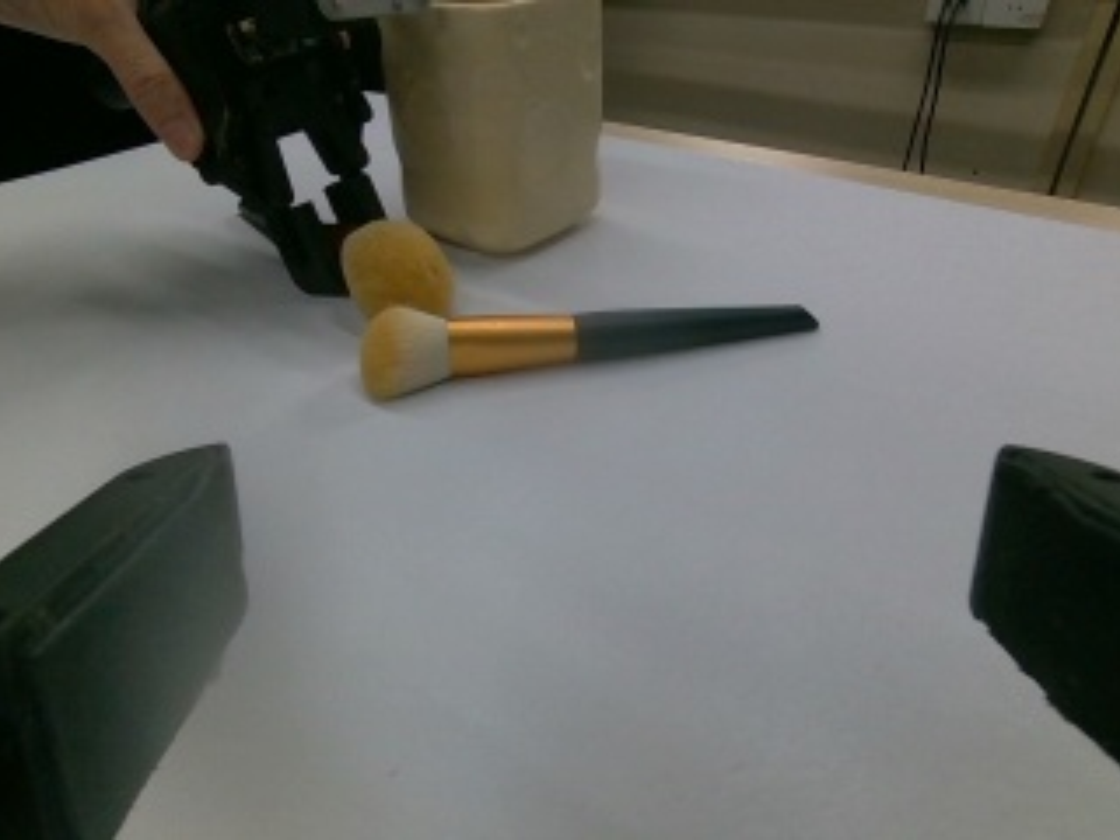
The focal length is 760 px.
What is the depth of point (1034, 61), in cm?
120.2
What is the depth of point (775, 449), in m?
0.236
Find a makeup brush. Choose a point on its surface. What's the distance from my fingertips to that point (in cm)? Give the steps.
Where the fingertips would meet: pixel (597, 463), depth ≈ 11.2 cm
Makeup brush: pixel (397, 271), depth ≈ 29.2 cm
Forward = object depth - fingertip depth = 29.2 - 11.2 = 18.0 cm
Right of the fingertips ≈ -6.3 cm
Down from the fingertips ≈ -6.3 cm
Total distance = √(forward² + right² + down²) = √(18.0² + (-6.3)² + (-6.3)²) = 20.1 cm
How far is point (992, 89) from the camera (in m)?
1.250
